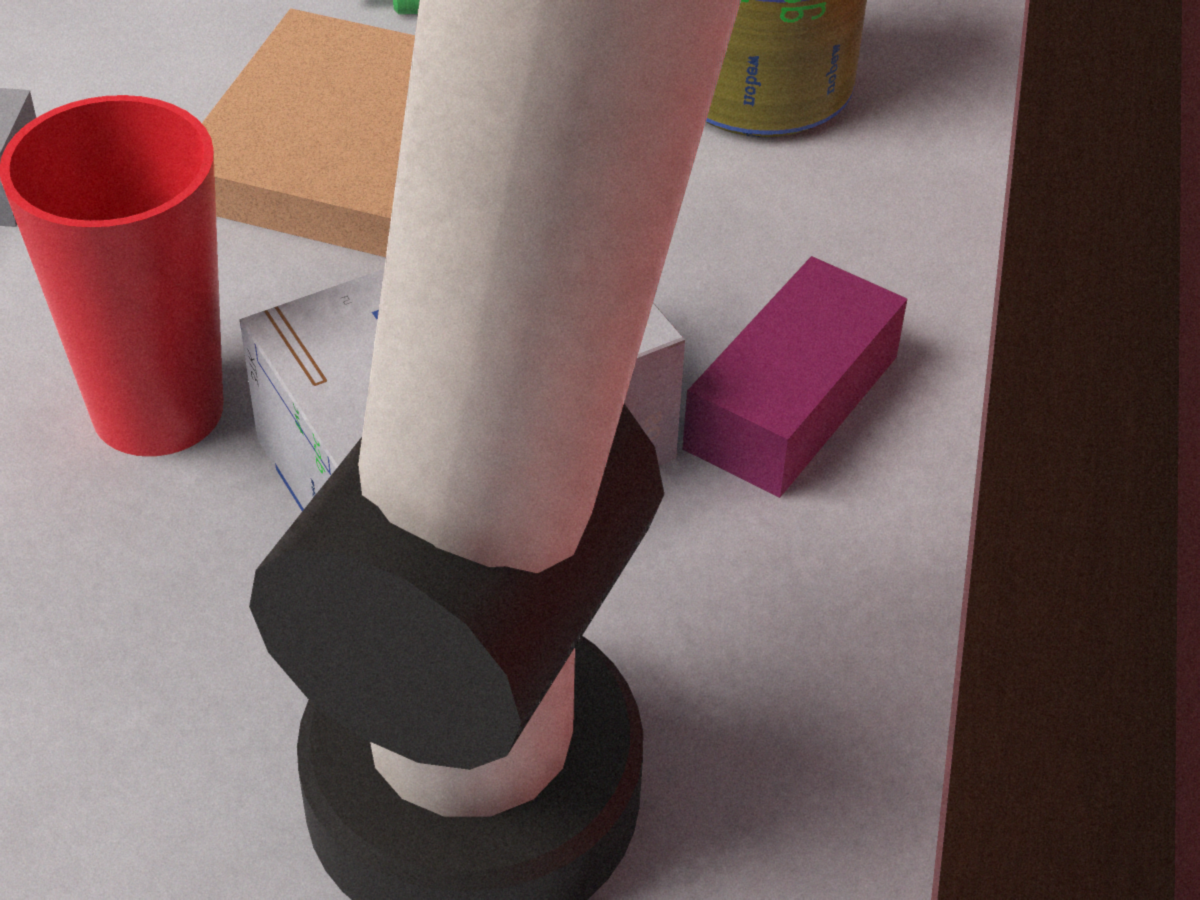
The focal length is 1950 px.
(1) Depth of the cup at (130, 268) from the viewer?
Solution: Approx. 23.9 inches
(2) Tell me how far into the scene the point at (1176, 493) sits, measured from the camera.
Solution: Approx. 64.6 inches
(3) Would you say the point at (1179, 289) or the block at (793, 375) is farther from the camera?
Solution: The point at (1179, 289)
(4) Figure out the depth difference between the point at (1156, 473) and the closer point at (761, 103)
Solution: Approx. 34.1 inches
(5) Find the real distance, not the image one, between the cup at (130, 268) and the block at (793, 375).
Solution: Approx. 8.8 inches
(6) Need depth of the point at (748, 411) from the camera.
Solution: Approx. 26.0 inches
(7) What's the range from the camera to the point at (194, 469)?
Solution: Approx. 26.6 inches
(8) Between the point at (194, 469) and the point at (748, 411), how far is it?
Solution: Approx. 7.6 inches
